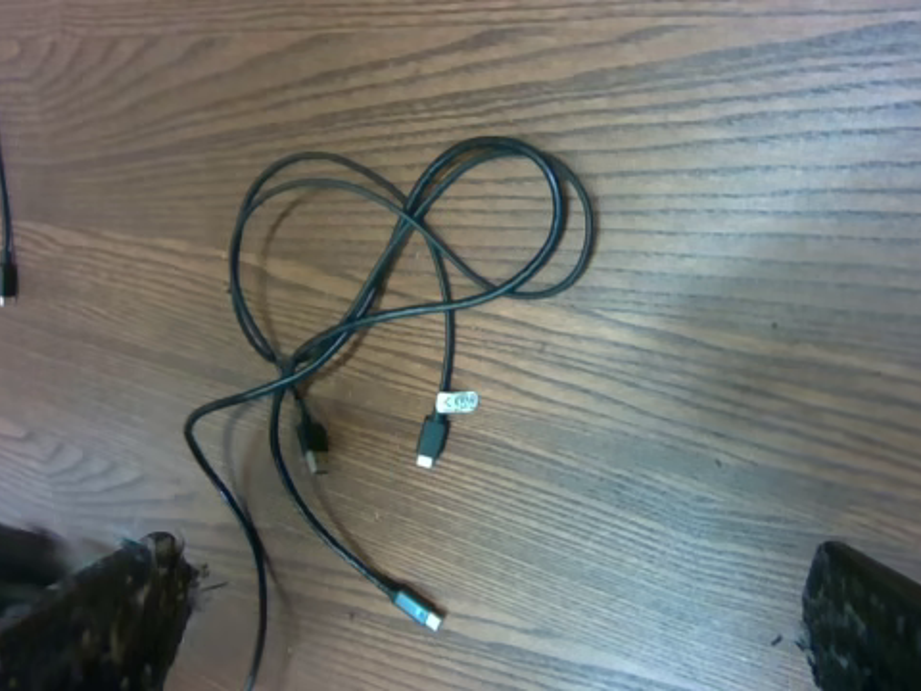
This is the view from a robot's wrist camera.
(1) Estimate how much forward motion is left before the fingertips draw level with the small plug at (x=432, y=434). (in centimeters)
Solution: 19.6 centimeters
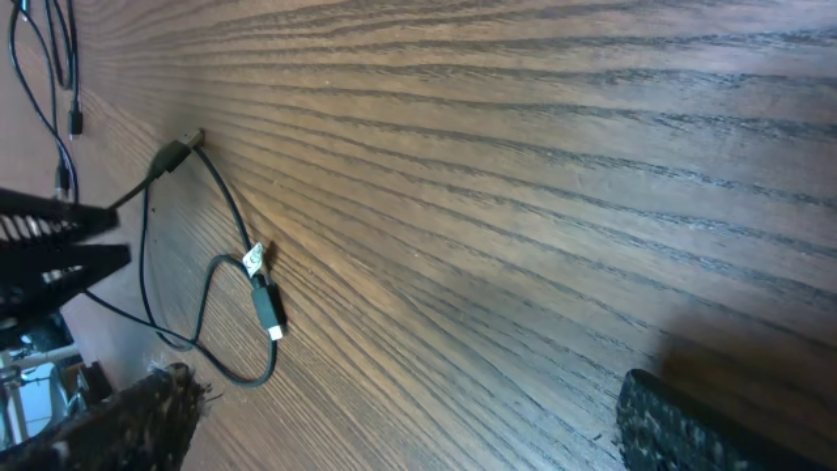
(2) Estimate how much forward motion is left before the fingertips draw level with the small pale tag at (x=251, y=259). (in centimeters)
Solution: 11.7 centimeters
